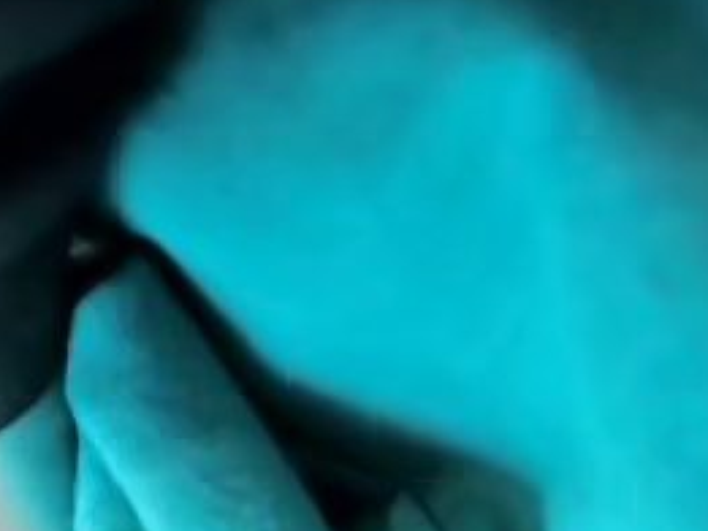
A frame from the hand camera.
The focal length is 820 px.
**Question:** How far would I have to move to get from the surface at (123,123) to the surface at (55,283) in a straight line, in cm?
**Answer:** 1.6 cm

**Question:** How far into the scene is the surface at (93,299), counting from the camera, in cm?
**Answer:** 7.4 cm

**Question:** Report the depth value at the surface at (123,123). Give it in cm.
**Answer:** 7.5 cm

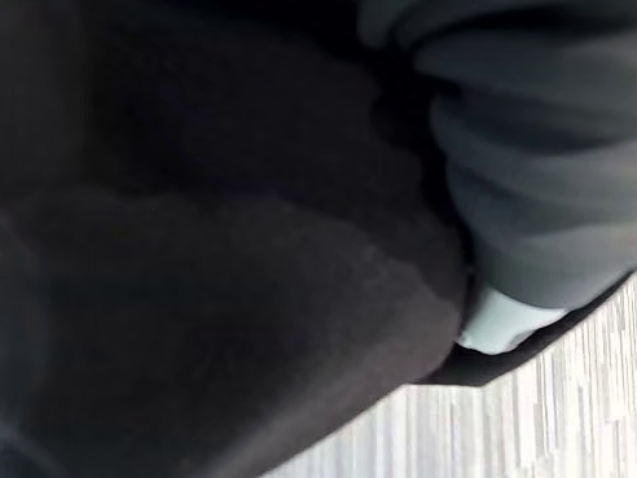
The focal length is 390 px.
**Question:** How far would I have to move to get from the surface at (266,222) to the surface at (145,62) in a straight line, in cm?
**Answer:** 3.4 cm

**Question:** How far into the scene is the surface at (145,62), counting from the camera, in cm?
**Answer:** 7.2 cm

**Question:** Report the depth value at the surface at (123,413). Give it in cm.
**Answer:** 7.1 cm

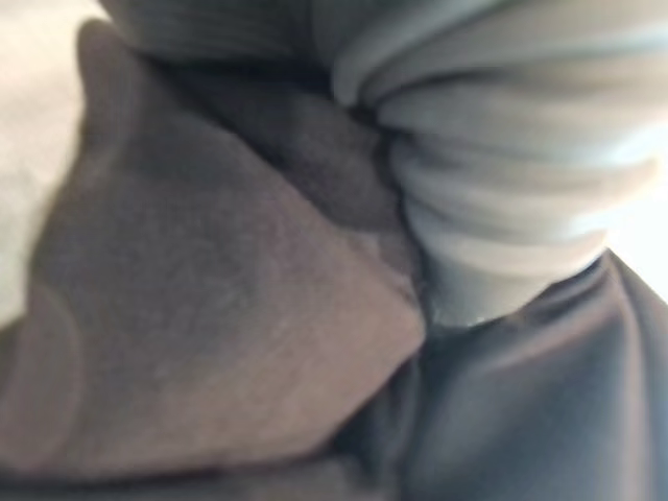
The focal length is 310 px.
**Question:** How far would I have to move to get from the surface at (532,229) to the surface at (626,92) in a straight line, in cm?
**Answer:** 3.2 cm

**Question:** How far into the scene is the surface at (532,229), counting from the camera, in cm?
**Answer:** 7.2 cm

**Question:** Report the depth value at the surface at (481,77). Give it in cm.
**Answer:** 7.1 cm

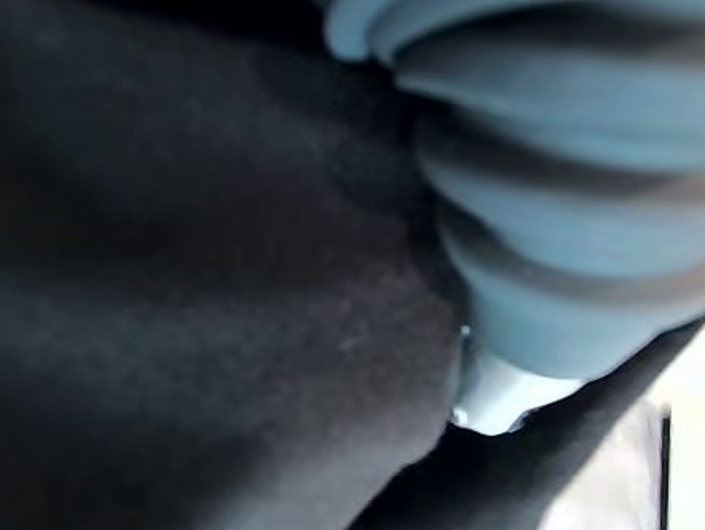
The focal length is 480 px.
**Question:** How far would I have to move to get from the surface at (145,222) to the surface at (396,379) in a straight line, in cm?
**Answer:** 4.7 cm

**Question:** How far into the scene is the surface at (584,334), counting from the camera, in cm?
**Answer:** 7.1 cm

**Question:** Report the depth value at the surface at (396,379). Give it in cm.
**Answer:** 7.7 cm

